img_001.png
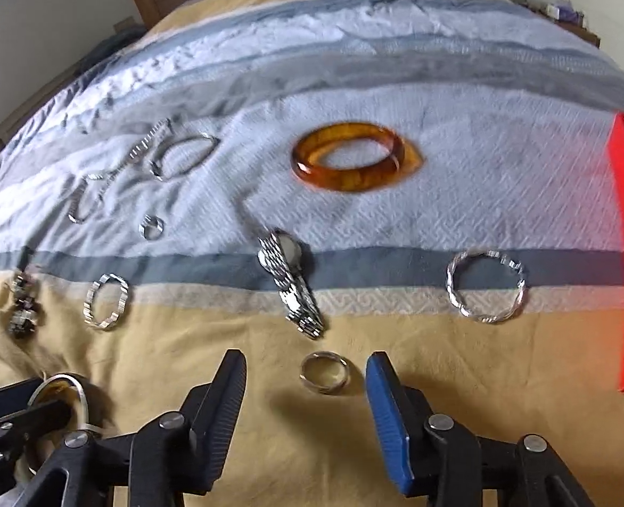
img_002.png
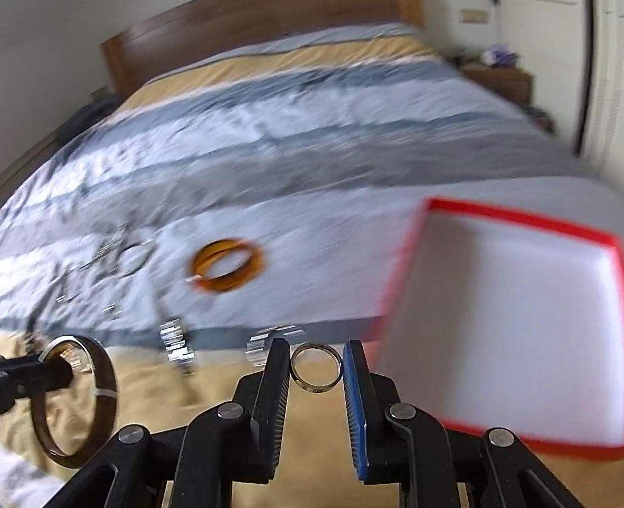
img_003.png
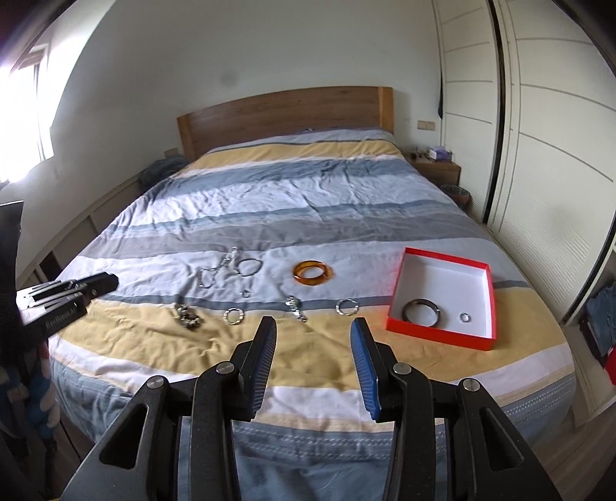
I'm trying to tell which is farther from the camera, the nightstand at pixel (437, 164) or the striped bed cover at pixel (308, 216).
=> The nightstand.
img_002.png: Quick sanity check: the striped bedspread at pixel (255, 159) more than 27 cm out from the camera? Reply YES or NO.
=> YES.
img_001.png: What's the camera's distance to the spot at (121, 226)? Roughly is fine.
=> 23 cm.
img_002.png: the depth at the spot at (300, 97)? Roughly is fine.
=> 80 cm.
